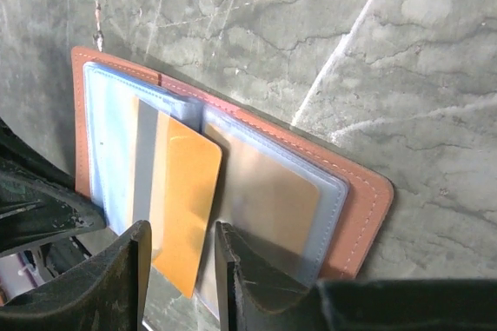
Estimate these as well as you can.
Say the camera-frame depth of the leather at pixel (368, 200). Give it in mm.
106mm
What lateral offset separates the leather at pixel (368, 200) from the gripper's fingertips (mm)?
54mm right
